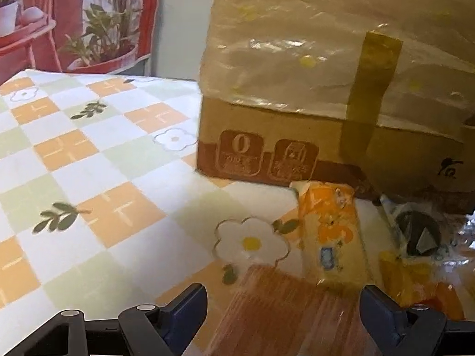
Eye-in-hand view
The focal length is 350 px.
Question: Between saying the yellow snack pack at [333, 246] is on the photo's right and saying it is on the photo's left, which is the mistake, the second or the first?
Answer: the second

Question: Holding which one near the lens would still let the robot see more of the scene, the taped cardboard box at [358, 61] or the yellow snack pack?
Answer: the yellow snack pack

